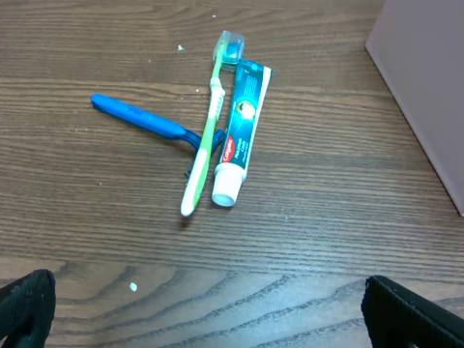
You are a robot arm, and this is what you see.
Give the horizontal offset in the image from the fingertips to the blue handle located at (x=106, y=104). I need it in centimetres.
left by 8.3 cm
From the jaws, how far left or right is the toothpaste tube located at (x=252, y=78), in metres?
right by 0.034 m
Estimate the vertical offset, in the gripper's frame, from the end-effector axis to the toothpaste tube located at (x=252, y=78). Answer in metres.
up by 0.030 m
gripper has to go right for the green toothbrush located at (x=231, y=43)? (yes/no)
yes
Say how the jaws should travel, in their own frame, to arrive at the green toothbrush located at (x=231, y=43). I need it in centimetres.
right by 1.8 cm, up by 5.5 cm, forward by 23.7 cm
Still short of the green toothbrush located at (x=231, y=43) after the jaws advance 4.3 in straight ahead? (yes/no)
yes
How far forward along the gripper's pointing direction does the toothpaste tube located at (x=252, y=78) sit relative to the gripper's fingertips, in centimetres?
around 19.6 cm
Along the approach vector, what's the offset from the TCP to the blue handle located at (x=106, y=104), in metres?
around 0.175 m
